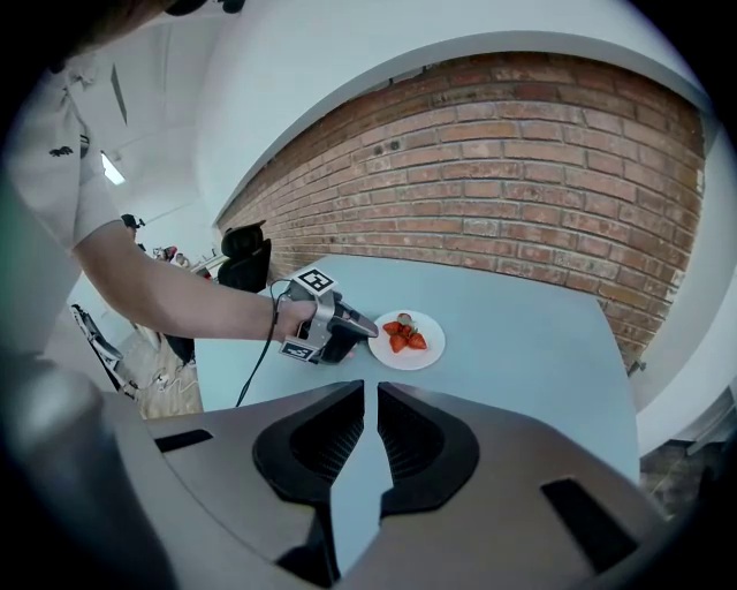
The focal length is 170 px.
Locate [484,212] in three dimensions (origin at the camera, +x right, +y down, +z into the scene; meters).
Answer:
(0.344, -0.251, 0.443)

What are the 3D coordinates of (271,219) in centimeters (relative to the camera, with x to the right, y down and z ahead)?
(-81.8, -62.8, 126.0)

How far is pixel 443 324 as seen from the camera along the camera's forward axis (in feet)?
1.20

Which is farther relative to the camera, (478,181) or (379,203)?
(379,203)

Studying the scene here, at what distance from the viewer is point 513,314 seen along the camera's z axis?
341mm

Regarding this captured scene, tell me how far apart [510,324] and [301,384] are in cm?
45.0

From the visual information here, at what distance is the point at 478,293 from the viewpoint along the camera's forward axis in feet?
1.42

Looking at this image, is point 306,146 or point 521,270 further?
point 306,146

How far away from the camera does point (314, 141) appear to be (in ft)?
2.13

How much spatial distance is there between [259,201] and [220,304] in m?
1.51

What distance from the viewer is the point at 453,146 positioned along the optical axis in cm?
39.5

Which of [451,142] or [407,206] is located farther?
[407,206]

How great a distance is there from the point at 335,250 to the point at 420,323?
2.387 ft

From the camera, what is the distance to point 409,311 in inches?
16.33

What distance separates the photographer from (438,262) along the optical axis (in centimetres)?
62.4

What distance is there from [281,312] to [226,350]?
333 mm

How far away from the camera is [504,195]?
0.38 m

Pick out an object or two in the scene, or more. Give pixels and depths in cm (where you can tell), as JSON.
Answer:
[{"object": "plate", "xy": [407, 353], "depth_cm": 31.4}, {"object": "red brick wall", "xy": [541, 195]}]
